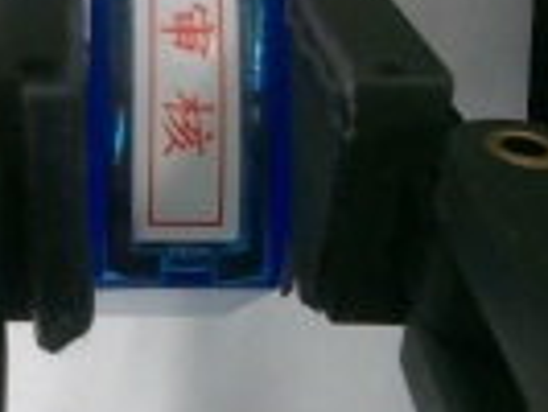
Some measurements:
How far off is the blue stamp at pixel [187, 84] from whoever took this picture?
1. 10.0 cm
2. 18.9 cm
1. 10.0 cm

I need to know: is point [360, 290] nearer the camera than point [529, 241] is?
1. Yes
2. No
2. No

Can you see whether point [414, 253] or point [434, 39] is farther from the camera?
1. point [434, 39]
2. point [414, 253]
1. point [434, 39]

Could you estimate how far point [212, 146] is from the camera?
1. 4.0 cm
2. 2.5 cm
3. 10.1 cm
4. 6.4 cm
3. 10.1 cm

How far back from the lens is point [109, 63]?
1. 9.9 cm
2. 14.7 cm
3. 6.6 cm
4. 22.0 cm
1. 9.9 cm

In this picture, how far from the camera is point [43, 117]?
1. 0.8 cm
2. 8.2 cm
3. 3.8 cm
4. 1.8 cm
2. 8.2 cm

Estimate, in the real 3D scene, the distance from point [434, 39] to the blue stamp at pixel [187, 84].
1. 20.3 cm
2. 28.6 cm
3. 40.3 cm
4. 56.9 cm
1. 20.3 cm

